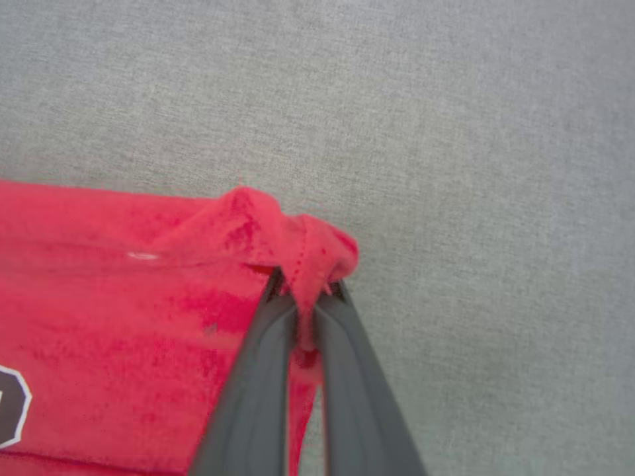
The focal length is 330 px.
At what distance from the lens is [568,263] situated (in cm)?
18.9

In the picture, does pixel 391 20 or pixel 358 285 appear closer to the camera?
pixel 358 285

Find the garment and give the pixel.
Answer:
(289, 232)

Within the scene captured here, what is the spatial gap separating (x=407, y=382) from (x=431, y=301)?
0.044 m

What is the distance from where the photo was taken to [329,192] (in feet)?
0.599

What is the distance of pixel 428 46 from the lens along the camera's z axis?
0.211m

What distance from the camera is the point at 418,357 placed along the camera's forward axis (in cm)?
17.2

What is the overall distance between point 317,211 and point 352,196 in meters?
0.022

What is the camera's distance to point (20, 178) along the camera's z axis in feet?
0.560

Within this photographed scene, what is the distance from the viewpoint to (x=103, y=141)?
17.8cm

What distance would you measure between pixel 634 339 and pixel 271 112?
247 millimetres

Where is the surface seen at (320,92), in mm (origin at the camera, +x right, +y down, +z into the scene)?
(2, -89, 196)

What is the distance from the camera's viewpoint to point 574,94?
0.701ft

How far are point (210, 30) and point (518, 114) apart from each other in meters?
0.202

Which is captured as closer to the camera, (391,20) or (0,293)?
(0,293)

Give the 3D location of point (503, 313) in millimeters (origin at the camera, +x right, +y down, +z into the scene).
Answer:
(100, 41, 179)

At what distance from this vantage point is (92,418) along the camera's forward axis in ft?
0.508
